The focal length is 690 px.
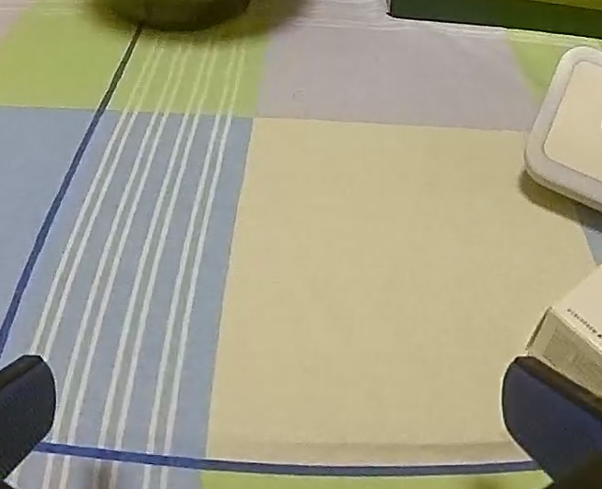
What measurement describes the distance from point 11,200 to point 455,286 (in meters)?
0.17

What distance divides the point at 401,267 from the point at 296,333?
0.165 feet

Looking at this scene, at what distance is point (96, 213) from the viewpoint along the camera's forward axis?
0.26 meters

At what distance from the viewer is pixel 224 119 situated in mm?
306

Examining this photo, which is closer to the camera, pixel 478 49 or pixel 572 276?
pixel 572 276

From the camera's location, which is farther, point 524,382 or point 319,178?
point 319,178

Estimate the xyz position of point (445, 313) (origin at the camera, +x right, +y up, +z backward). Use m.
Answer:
(0.050, -0.024, -0.237)

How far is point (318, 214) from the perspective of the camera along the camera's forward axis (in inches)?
10.54

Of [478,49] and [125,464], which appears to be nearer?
[125,464]

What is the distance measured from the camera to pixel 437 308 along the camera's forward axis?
23.9 cm

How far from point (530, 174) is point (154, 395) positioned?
17.3 cm

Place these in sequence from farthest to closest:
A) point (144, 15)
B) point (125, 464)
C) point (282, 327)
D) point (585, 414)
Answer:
1. point (144, 15)
2. point (282, 327)
3. point (125, 464)
4. point (585, 414)

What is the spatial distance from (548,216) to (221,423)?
16.2 cm

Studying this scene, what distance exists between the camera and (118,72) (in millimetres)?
327

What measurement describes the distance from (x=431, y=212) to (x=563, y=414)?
0.17 meters

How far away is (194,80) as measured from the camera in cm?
32.7

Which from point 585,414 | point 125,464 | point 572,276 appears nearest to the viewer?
point 585,414

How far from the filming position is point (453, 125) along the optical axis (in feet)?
1.04

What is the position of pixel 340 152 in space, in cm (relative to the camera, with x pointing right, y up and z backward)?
(1.7, 4.0, -29.6)

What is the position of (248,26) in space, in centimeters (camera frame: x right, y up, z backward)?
(-2.9, 12.1, -37.0)

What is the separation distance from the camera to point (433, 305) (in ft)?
0.79

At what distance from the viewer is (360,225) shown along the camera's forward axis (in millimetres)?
265

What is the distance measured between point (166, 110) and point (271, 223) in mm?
87
